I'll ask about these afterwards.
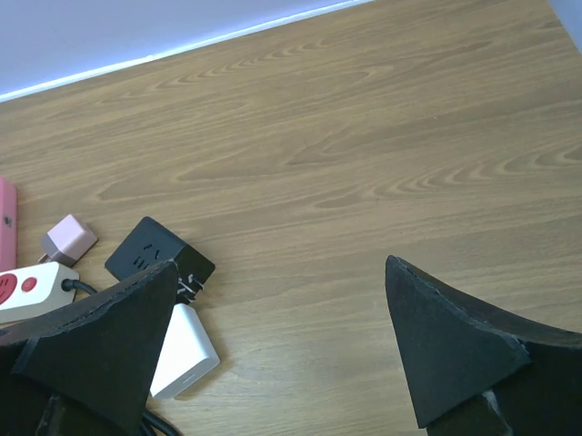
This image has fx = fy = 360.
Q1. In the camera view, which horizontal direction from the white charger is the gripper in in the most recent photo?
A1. right

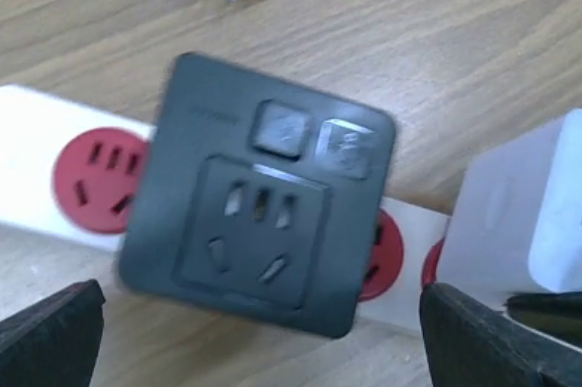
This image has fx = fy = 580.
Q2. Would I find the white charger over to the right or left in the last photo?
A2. right

